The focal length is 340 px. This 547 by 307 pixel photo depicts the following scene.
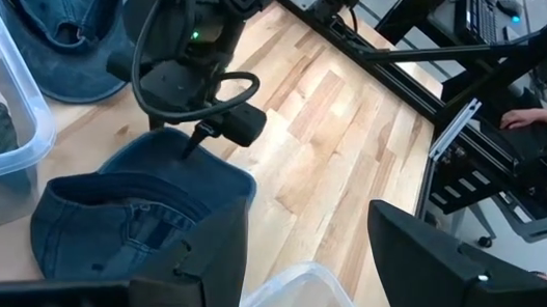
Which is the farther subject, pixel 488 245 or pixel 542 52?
pixel 488 245

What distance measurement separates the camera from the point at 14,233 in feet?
1.10

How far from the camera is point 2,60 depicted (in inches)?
10.81

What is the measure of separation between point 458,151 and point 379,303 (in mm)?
466

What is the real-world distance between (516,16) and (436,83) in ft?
2.42

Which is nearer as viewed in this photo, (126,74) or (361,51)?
(126,74)

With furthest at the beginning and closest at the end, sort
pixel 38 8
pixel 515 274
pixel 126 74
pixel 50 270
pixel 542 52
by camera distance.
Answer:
1. pixel 542 52
2. pixel 38 8
3. pixel 126 74
4. pixel 50 270
5. pixel 515 274

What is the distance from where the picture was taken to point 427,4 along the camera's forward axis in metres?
0.94

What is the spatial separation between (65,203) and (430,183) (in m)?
0.60

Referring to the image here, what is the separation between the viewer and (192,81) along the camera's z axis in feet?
1.11

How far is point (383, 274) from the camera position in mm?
93

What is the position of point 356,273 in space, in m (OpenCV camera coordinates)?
(0.120, 0.173, 0.481)

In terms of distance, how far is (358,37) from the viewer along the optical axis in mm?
767

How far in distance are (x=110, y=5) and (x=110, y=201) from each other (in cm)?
27.7

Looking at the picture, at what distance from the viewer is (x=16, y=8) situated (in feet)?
1.35

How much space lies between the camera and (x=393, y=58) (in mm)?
718

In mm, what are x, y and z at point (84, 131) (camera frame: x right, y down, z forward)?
(-233, -27, 418)

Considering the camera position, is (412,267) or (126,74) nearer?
(412,267)

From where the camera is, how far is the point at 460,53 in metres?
0.64

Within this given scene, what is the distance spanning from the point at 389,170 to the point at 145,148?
0.43 m

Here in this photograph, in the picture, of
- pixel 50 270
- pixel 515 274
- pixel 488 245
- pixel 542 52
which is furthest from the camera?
pixel 488 245

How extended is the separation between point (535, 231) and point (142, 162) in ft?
5.71

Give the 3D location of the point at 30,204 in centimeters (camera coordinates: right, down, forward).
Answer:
(-24.0, 5.1, 33.5)
